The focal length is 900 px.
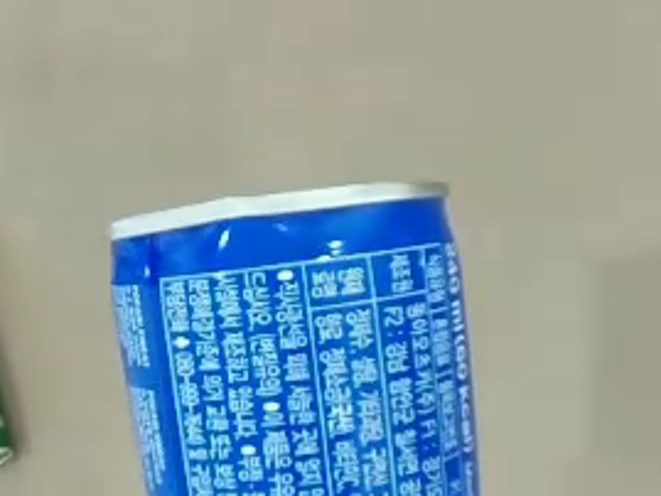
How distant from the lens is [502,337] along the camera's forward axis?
276 millimetres

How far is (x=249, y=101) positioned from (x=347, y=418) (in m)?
0.242

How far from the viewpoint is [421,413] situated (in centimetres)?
10.9

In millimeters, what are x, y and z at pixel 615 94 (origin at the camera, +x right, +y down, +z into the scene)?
(86, -47, 258)

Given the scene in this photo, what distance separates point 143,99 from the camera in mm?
364

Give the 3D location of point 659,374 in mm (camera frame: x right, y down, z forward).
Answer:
(96, 35, 248)

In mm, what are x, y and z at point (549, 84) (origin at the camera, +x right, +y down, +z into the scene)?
(68, -51, 269)

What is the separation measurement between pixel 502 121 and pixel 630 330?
0.076 meters

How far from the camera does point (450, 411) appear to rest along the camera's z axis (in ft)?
0.370

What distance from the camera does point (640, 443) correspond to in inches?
9.83

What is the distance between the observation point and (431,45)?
0.292m

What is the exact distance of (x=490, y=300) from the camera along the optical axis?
0.279m

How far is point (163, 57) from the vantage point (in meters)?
0.359

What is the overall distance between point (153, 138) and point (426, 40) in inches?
4.92

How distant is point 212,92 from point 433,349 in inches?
9.83

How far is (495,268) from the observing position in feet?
0.912

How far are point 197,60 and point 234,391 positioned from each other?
263 millimetres
